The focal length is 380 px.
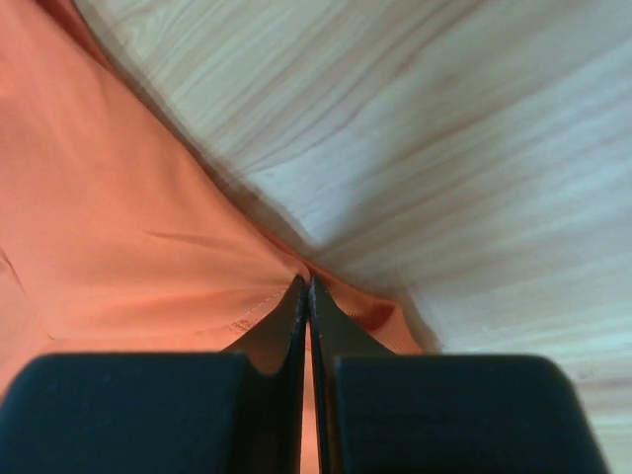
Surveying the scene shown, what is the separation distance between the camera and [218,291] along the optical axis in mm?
160

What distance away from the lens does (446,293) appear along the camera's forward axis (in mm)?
132

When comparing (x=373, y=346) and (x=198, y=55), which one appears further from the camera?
(x=198, y=55)

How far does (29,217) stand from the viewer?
18.5cm

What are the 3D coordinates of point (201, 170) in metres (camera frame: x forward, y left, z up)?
(0.144, 0.041, 0.024)

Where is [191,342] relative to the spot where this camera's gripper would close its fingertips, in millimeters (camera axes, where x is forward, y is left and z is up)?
(30, 55, -30)

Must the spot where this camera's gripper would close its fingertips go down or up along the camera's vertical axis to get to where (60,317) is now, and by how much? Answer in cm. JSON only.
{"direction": "down", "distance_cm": 2.5}

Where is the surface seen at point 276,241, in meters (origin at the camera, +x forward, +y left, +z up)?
(0.147, 0.014, -0.002)

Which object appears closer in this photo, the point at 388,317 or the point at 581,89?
the point at 581,89

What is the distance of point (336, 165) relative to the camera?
12.5cm

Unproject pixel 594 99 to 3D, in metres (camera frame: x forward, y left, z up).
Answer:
(0.092, -0.069, 0.033)

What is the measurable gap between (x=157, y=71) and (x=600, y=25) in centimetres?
13.0

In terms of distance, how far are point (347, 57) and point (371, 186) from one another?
0.039 meters

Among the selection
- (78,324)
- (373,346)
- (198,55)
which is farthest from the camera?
(78,324)

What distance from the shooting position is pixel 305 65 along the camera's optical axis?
11.4 centimetres

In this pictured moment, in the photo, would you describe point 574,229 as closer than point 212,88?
Yes

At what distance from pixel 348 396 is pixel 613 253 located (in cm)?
11.1

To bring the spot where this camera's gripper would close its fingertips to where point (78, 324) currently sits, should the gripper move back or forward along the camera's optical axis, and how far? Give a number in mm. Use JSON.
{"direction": "forward", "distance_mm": 55}

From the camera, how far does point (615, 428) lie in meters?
0.132

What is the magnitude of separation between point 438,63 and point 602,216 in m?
0.061

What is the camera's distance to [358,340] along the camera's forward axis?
0.285 ft

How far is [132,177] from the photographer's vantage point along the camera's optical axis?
0.152 metres

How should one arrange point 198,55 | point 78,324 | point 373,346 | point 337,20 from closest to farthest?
1. point 373,346
2. point 337,20
3. point 198,55
4. point 78,324

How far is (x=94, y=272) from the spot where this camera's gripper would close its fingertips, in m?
0.107

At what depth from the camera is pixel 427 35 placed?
0.099 metres

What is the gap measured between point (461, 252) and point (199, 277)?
0.103m
